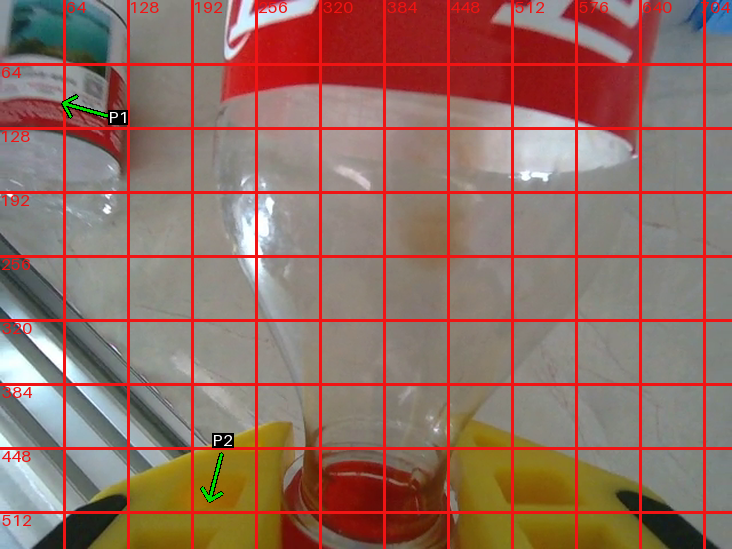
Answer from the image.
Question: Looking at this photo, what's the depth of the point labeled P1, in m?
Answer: 0.233 meters

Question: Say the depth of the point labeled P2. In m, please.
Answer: 0.072 meters

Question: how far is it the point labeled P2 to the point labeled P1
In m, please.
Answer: 0.244 meters

